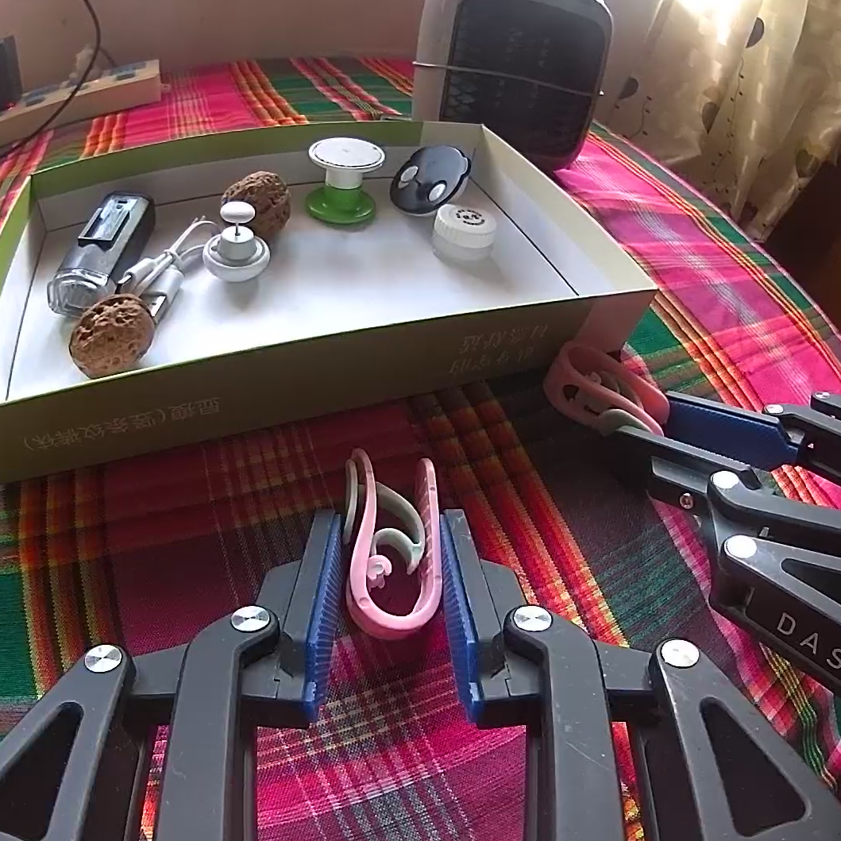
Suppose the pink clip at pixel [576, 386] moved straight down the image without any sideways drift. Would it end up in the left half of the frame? no
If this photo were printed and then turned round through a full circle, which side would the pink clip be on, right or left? right
